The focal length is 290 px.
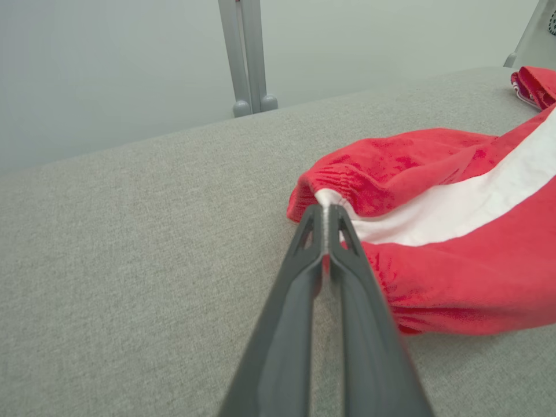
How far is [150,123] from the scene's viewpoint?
64.6 cm

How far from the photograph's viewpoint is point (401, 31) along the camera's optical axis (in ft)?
2.26

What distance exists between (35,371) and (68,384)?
0.089ft

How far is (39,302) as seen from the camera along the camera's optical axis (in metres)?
0.23

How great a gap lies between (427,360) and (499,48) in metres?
1.15

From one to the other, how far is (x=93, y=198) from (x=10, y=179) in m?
0.13

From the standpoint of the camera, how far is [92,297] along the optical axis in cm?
22.6

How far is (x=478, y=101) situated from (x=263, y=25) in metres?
0.44

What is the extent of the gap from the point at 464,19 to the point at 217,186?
2.993 feet

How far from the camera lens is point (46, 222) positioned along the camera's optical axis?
28.1cm

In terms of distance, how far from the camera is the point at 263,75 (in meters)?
0.65

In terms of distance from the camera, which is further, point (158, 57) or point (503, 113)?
point (158, 57)

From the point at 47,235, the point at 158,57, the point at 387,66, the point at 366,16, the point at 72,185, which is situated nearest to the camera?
the point at 47,235

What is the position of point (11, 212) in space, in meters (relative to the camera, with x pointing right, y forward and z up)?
(-0.259, 0.295, -0.004)

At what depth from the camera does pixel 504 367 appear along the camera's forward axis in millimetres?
175

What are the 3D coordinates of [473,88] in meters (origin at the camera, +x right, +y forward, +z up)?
(0.332, 0.430, 0.205)

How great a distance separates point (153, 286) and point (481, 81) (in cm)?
58.6

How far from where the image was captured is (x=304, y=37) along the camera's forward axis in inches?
24.47

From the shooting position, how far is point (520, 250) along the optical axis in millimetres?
149

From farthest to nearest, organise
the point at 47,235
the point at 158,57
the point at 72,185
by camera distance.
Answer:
the point at 158,57 > the point at 72,185 > the point at 47,235

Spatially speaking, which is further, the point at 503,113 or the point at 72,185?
the point at 503,113

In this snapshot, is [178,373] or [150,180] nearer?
[178,373]

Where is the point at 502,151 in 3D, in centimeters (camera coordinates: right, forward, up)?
(18.0, 20.2, 4.6)
